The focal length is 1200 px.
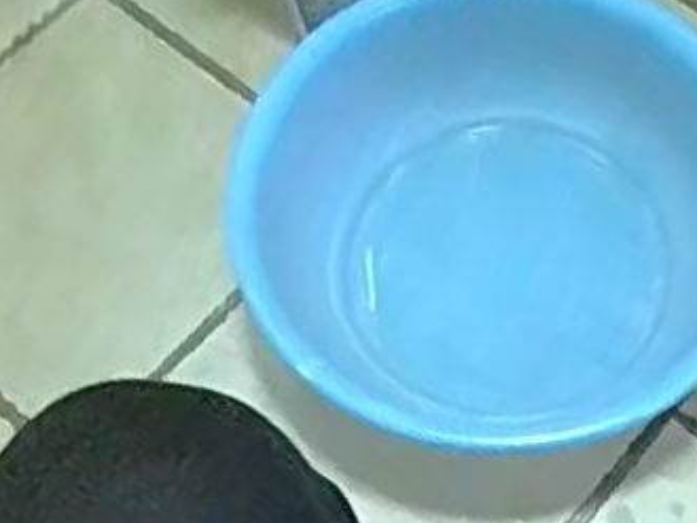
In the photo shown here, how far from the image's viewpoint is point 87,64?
1008mm

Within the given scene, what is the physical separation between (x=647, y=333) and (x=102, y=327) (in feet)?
1.414

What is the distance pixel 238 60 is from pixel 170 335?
258 millimetres

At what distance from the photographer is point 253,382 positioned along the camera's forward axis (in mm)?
874

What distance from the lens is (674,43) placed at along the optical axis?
840 millimetres

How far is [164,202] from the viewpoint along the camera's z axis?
1.003m

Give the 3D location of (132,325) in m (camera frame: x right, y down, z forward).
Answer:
(-0.169, 0.051, 0.991)

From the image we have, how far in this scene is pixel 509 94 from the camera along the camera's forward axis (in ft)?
2.860

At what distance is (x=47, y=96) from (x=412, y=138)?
30.6 cm

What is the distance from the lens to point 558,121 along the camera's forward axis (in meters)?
0.871

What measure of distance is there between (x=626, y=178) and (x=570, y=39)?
0.108 meters

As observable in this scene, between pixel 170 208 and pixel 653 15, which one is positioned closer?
pixel 653 15

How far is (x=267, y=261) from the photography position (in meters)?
0.828

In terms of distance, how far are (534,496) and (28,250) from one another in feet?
1.494

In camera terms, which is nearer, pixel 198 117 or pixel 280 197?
pixel 280 197

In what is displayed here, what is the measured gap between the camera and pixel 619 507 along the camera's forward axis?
80.3 centimetres

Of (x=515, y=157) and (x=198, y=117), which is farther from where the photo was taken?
(x=198, y=117)

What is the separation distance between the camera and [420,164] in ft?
2.914

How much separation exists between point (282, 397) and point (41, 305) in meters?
0.245

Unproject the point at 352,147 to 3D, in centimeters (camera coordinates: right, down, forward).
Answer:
(0.4, -8.2, 88.1)

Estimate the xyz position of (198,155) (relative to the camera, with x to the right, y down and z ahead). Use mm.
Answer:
(-118, -84, 1002)
